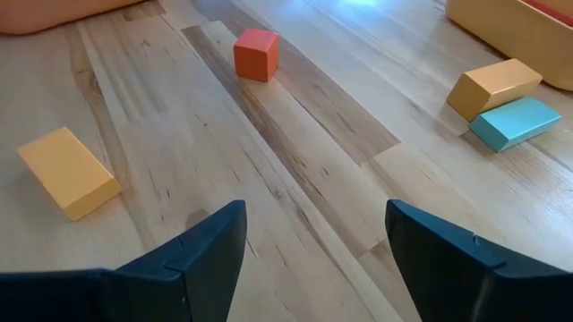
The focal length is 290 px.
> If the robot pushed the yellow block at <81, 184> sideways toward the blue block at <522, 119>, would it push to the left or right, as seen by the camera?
Right
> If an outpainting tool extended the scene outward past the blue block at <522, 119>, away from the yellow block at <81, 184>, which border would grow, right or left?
Right
